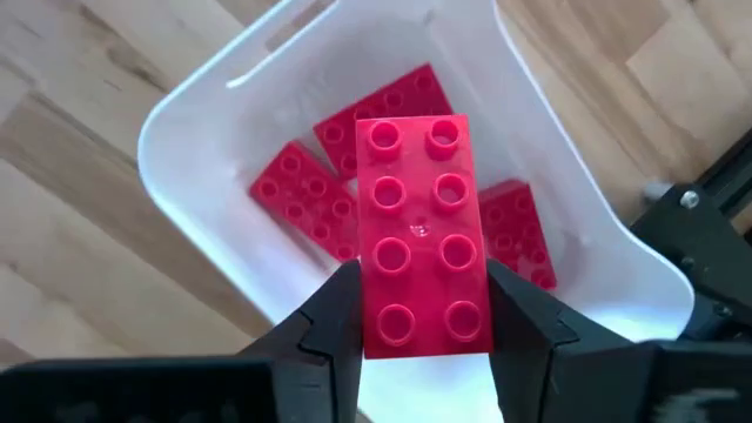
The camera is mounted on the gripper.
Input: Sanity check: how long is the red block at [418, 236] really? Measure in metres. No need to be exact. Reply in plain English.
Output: Measured along its longest side, the red block at [418, 236] is about 0.06 m.
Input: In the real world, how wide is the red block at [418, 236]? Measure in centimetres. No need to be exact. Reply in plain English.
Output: The breadth of the red block at [418, 236] is about 3 cm.
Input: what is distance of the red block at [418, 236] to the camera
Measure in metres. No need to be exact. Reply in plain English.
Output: The distance between the lens and the red block at [418, 236] is 0.10 m.
